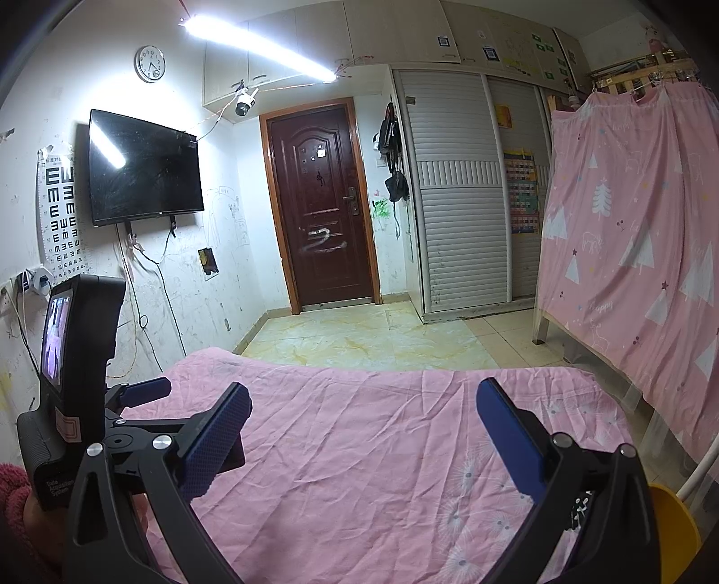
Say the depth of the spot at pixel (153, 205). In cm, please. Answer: Roughly 103.4 cm from the viewpoint.
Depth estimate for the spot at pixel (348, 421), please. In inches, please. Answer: Estimated at 9.4 in.
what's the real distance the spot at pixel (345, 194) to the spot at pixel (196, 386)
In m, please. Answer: Around 2.371 m.
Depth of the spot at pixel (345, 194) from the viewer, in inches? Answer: Roughly 94.2 in.
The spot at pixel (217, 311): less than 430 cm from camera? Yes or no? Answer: yes
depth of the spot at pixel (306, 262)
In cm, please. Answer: About 260.6 cm from the camera.
